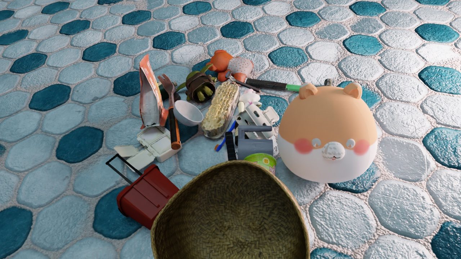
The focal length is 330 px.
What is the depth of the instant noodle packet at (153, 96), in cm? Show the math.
Edge pixels: (147, 54), (153, 126)
Real size ≈ 24.2 cm
Size in the image = √((153 − 147)² + (126 − 54)²) = 72 px
Distance from the camera = focal length × real size / size in the image = 330 × 24.2 / 72 = 110.9 cm
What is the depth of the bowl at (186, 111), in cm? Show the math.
Edge pixels: (174, 104), (202, 120)
Real size ≈ 10.7 cm
Size in the image = √((202 − 174)² + (120 − 104)²) = 32 px
Distance from the camera = focal length × real size / size in the image = 330 × 10.7 / 32 = 110.3 cm
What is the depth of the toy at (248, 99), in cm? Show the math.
Edge pixels: (238, 104), (260, 97)
Real size ≈ 8.4 cm
Size in the image = √((260 − 238)² + (104 − 97)²) = 23 px
Distance from the camera = focal length × real size / size in the image = 330 × 8.4 / 23 = 120.5 cm
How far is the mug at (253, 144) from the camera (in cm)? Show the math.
Edge pixels: (237, 142), (272, 142)
Real size ≈ 10.5 cm
Size in the image = 272 − 237 = 35 px
Distance from the camera = focal length × real size / size in the image = 330 × 10.5 / 35 = 99.0 cm
